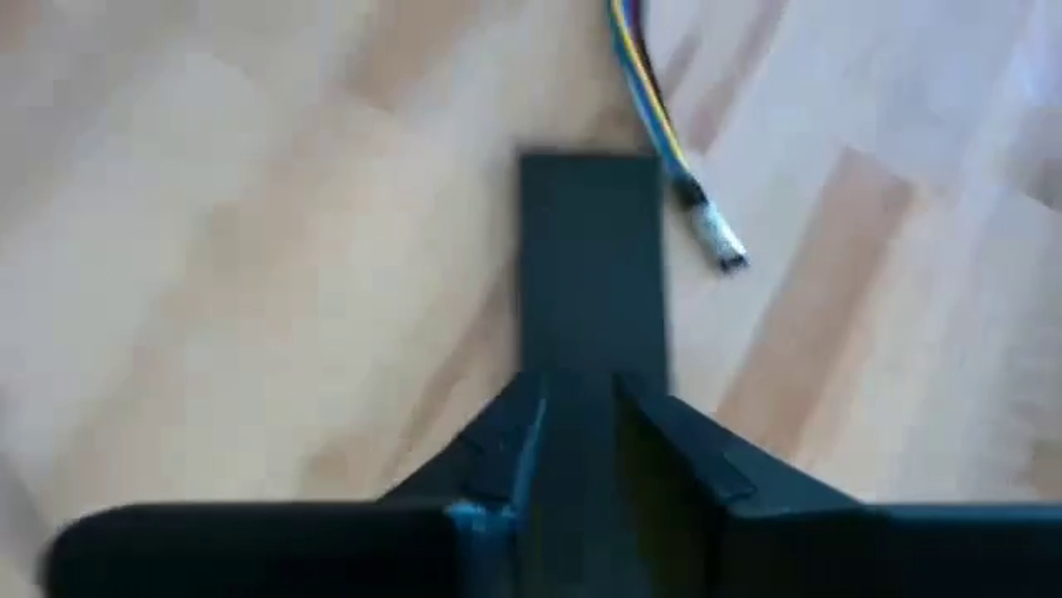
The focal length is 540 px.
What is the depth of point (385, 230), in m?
0.181
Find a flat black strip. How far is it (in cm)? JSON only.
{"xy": [589, 249], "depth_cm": 17.4}
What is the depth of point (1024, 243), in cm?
19.6
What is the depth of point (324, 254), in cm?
17.8
